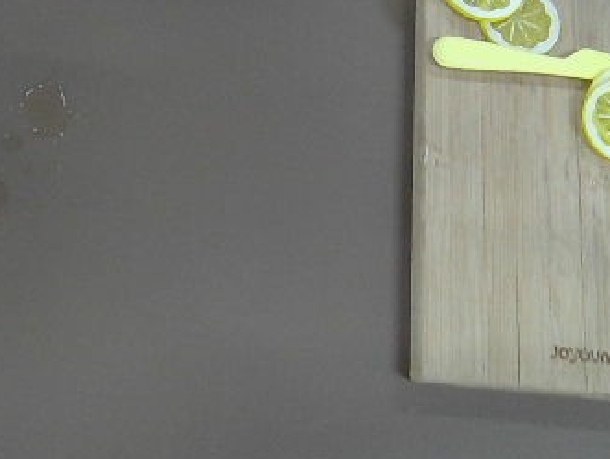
Q1. camera distance: the spot at pixel column 175, row 327 less than the spot at pixel column 472, row 47? Reply YES or NO.
A1. YES.

Q2. For this image, determine the depth of the spot at pixel column 140, row 448. I need it in centimetres. Digits only.
A2. 47.3

Q3. How far from the camera would you say the spot at pixel column 457, row 273 is? I need it in centimetres. Digits only.
A3. 53.5

Q4. Estimate the distance from the camera to the spot at pixel column 209, row 294. I need it in centimetres. Digits only.
A4. 51.0

Q5. Report the point-to-point distance between the spot at pixel column 148, row 452 and the spot at pixel column 472, row 47. I need it in centimetres. Digits only.
A5. 33.3

